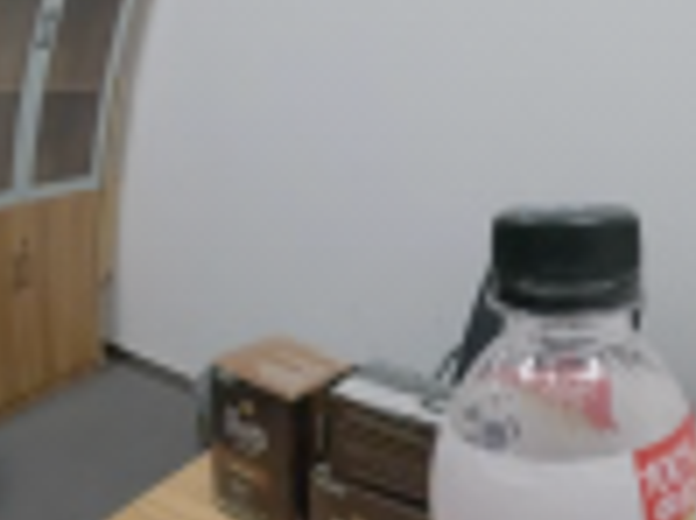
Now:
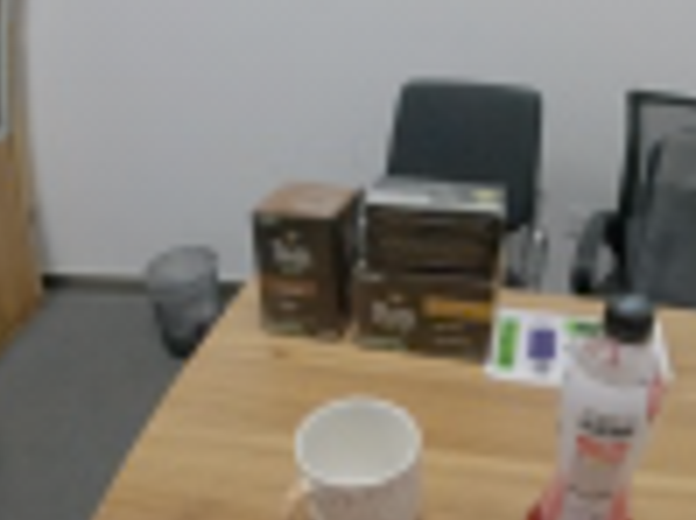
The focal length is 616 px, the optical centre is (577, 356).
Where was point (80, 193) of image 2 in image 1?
[157, 275]
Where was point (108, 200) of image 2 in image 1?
[183, 293]
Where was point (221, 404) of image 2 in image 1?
out of view
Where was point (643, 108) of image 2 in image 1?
out of view
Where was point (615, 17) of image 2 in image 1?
out of view
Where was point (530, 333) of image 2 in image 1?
out of view
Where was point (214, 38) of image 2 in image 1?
[314, 156]
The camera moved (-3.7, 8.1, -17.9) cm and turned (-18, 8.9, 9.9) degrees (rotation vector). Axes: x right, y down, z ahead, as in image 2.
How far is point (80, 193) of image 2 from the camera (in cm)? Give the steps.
Match in image 1: (157, 275)
Lens distortion: too large to triangulate
Depth: about 165.3 cm
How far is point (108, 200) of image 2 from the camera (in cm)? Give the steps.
Match in image 1: (183, 293)
Lens distortion: too large to triangulate
Depth: about 168.9 cm
